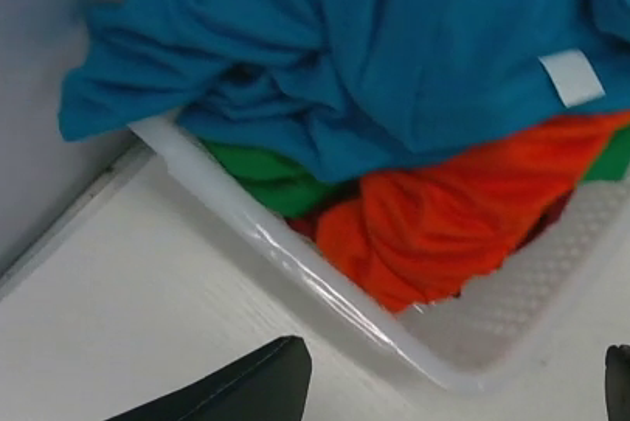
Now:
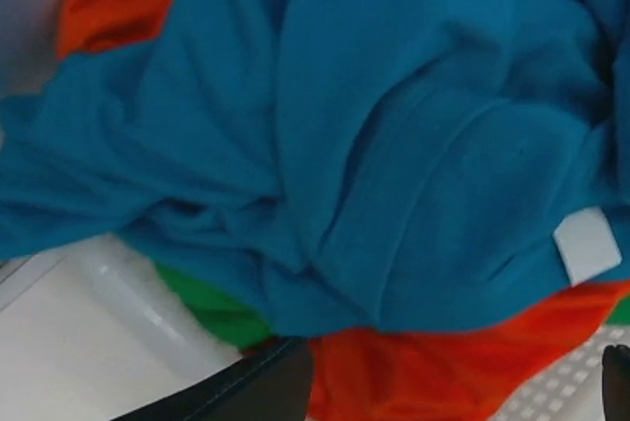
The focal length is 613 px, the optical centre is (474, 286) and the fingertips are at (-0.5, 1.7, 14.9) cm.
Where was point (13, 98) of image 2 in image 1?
[100, 2]
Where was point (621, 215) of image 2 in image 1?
[599, 56]
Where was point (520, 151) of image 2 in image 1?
out of view
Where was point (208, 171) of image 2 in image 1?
[264, 32]
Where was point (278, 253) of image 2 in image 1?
[324, 98]
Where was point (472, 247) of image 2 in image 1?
[479, 62]
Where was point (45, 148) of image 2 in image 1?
[132, 30]
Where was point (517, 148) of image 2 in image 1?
out of view
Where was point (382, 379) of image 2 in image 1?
[415, 213]
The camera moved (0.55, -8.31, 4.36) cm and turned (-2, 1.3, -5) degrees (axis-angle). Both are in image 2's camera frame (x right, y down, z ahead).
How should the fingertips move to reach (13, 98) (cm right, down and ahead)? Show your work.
Same point in image 1: (100, 2)
Lens distortion: small
Corrected for the turn = (100, 2) rotated by (2, -1.3, 5) degrees = (102, -62)
Parallax in y = -62 - 98 = -160 px
Pixels from centre = -62 - 286 = -348 px
Depth = (focal length * move down - pixels from centre * move ahead) / parallax = (613 * (-8.31) - (-348) * 4.36) / (-160) = (-5094.03 - (-1517.28)) / (-160) = -3576.75 / (-160) = 22.4 cm
Right of the camera ≈ -17.2 cm
Down from the camera ≈ -6.9 cm
Offset = (right, down, depth) - fingertips = (-17.2, -6.9, 22.4) - (-0.5, 1.7, 14.9) = (-16.7, -8.6, 7.5) cm
Would closing now pinch that exact spot? no
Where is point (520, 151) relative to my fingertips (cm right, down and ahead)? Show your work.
Same point in image 1: out of view, so can't triangulate
Depth by eye ≈ 18.6 cm
Right of the camera = (x - centre x) * depth / focal length = (520 - 474) * 18.6 / 613 = 1.4 cm
Down from the camera = (y - centre y) * depth / focal length = (151 - 286) * 18.6 / 613 = -4.1 cm
Offset = (right, down, depth) - fingertips = (1.4, -4.1, 18.6) - (-0.5, 1.7, 14.9) = (1.9, -5.8, 3.7) cm
Would closing now pinch that exact spot? no
